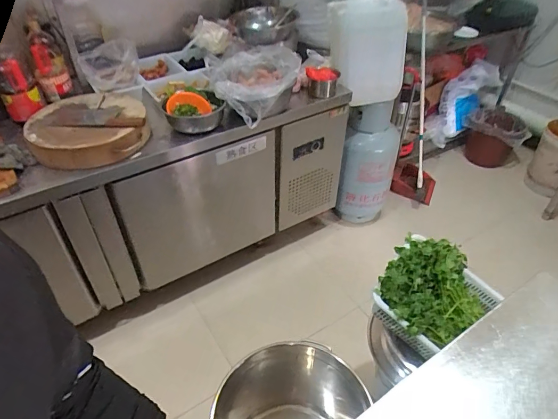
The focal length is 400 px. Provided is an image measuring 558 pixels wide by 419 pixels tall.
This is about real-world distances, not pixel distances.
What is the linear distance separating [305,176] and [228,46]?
0.629 m

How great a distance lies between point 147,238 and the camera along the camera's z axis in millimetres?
2247

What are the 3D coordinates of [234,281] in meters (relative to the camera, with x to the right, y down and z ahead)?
(-0.209, 0.337, 1.881)

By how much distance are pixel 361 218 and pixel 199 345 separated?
98.9 centimetres

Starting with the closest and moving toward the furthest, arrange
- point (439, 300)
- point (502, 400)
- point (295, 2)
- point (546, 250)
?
point (502, 400), point (439, 300), point (295, 2), point (546, 250)

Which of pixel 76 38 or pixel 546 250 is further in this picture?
pixel 546 250

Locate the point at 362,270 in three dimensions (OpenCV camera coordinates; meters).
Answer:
(0.391, 0.282, 1.864)

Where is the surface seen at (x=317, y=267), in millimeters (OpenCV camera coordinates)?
(184, 278, 1906)

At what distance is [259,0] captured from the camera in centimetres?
186.3

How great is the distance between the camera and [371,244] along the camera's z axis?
1.977m

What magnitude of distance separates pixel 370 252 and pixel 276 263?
1.525 ft

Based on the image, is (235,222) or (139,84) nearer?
(139,84)

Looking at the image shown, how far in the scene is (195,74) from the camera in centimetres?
158.5

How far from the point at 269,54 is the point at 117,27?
2.004 ft

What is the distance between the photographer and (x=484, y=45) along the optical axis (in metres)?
1.499

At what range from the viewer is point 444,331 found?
3.443 ft

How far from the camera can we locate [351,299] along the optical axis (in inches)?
69.56

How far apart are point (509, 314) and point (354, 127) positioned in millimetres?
1063

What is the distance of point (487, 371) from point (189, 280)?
54.67 inches

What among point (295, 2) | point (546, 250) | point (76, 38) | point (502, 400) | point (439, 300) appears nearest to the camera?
point (502, 400)

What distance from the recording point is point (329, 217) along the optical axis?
81.10 inches

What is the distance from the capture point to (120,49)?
1549 millimetres
